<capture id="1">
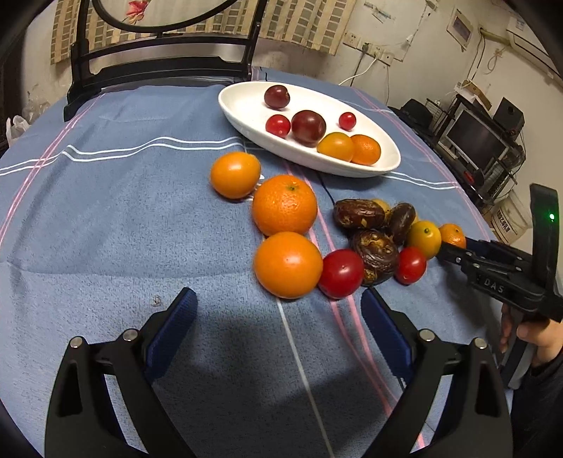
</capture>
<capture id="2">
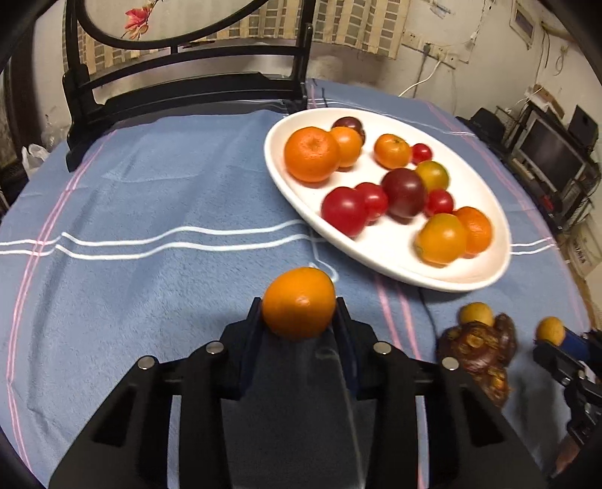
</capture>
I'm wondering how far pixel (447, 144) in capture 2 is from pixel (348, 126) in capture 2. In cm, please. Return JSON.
{"estimate_cm": 26.9}
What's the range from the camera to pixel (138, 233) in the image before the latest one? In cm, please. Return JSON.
{"estimate_cm": 12.7}
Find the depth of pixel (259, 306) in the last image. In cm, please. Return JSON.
{"estimate_cm": 10.8}
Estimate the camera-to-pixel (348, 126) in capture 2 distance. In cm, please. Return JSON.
{"estimate_cm": 20.9}
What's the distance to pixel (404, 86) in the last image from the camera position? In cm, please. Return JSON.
{"estimate_cm": 80.6}
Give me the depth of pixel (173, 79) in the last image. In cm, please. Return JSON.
{"estimate_cm": 67.7}
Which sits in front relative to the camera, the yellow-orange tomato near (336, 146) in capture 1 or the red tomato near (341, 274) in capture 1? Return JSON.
{"estimate": "red tomato"}
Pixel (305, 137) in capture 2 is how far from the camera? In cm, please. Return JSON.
{"estimate_cm": 16.5}
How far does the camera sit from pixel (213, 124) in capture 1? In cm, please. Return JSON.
{"estimate_cm": 23.4}
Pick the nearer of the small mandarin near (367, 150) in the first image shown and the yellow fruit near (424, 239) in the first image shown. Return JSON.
{"estimate": "yellow fruit"}
